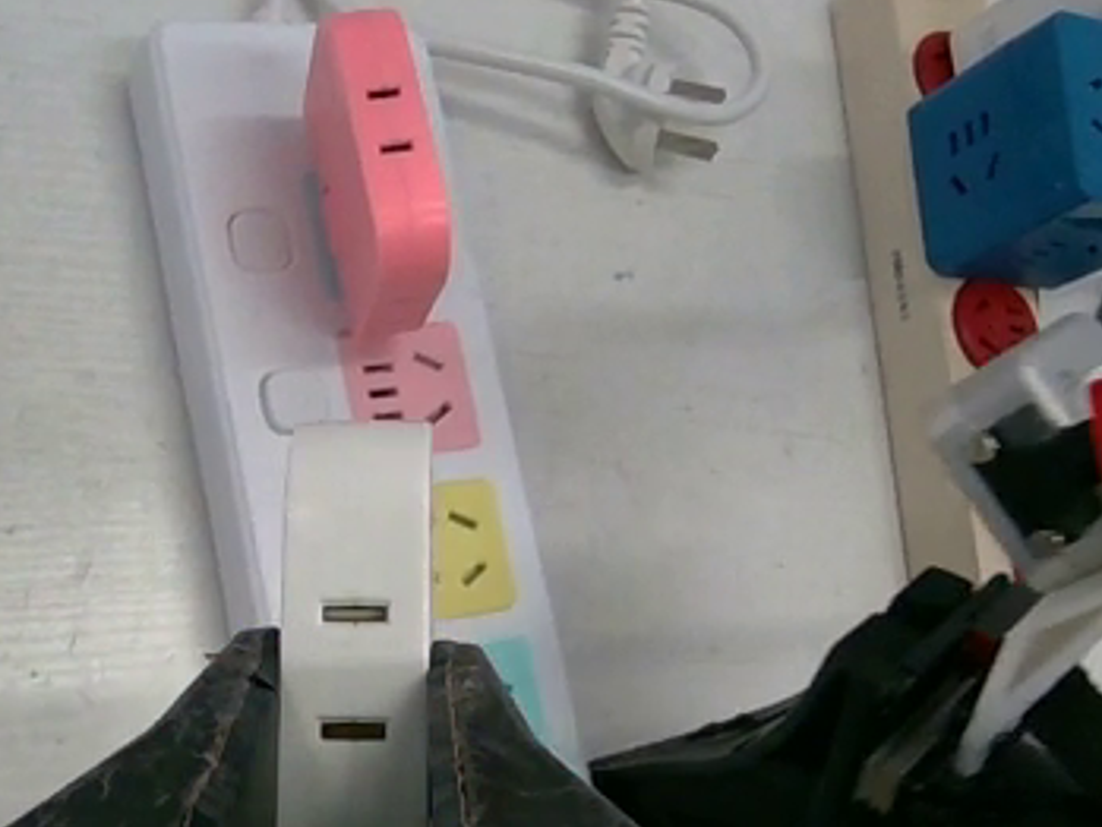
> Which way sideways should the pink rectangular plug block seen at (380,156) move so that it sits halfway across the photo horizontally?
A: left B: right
B
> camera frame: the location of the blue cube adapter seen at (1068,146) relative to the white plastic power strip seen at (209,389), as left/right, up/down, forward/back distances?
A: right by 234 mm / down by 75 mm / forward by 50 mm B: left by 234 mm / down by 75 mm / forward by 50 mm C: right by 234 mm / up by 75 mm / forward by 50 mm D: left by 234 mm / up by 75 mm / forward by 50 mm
C
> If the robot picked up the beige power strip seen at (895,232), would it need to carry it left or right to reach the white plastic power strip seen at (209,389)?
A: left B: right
A
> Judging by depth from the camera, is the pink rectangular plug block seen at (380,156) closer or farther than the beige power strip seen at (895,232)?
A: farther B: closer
B
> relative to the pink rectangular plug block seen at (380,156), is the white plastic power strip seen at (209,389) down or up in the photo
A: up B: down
B
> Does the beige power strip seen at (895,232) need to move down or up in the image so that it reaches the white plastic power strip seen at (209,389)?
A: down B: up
A
